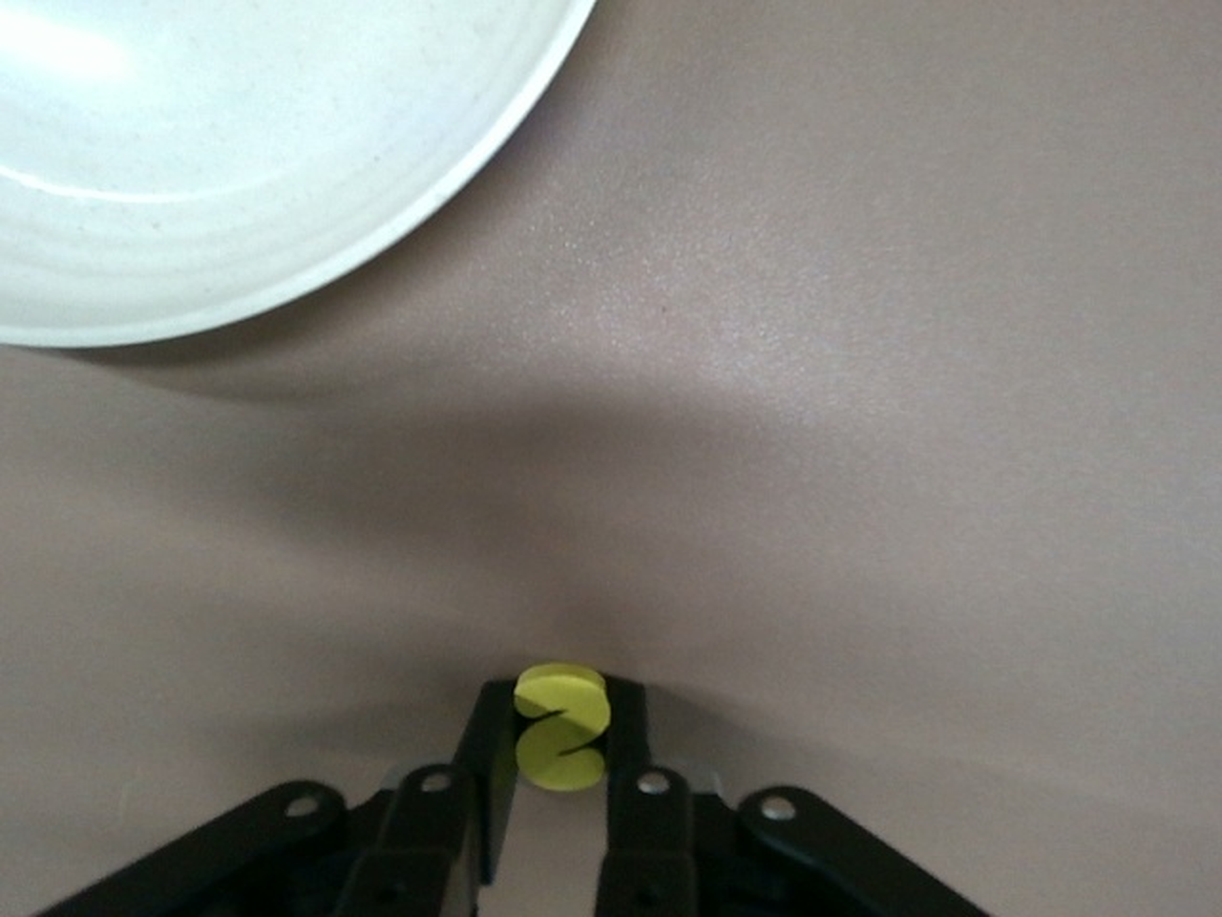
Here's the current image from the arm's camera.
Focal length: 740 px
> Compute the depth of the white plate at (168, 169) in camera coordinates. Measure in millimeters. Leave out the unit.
143
